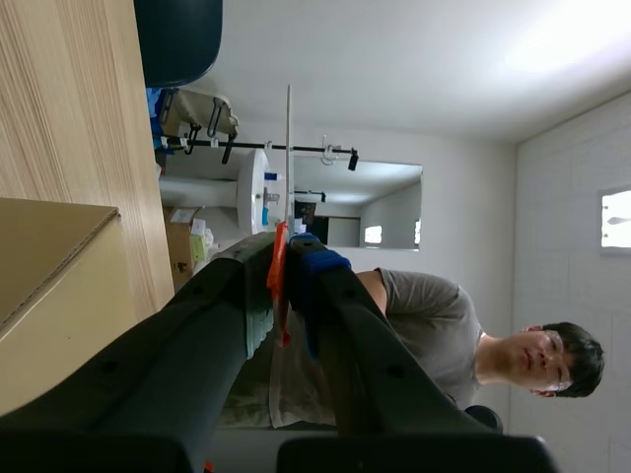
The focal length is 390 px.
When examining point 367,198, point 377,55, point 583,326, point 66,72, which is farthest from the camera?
point 367,198

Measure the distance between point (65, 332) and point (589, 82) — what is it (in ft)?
6.58

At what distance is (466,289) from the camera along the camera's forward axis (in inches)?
91.25

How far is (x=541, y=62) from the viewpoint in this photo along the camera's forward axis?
1.47 meters

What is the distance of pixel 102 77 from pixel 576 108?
2.11m

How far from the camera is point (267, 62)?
1.61 m

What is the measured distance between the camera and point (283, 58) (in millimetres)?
1578

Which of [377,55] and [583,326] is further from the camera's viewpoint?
[583,326]

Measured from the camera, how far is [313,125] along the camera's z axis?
228.1cm

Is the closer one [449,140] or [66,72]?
[66,72]

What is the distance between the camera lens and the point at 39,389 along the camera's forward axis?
4.77 inches

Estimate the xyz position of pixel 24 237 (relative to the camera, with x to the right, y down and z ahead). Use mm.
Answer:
(-107, 1, 137)

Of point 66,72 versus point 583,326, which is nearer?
point 66,72

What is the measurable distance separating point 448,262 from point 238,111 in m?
1.50

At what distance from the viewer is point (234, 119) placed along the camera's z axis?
197.8 centimetres

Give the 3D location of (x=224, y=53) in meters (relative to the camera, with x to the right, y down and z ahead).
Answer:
(-0.392, -0.733, 1.555)

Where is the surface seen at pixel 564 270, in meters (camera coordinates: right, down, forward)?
(1.223, 0.183, 1.918)

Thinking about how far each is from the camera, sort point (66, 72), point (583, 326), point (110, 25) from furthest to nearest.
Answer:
1. point (583, 326)
2. point (110, 25)
3. point (66, 72)

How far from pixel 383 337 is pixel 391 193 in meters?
2.62

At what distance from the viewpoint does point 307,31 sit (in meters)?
1.39

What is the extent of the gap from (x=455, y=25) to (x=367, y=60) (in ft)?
1.23

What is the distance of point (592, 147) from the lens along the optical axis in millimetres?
1791

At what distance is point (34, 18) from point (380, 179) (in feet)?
7.68
